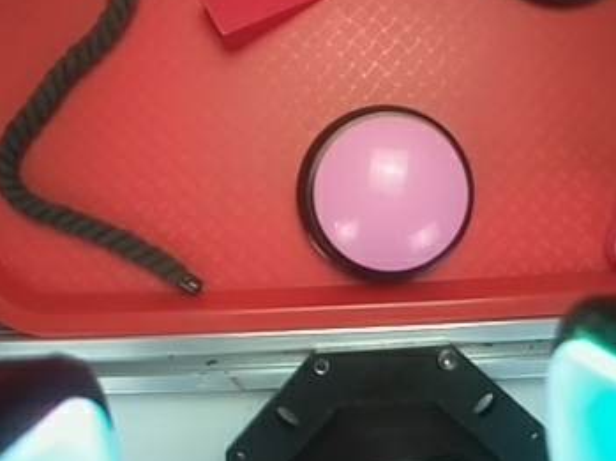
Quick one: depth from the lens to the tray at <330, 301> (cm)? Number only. 29.4
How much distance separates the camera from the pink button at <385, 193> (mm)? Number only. 263
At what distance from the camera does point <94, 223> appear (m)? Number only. 0.300
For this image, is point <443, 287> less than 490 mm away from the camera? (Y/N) Y
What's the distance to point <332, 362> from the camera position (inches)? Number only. 11.1
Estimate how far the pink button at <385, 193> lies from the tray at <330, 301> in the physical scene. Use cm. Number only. 6.5
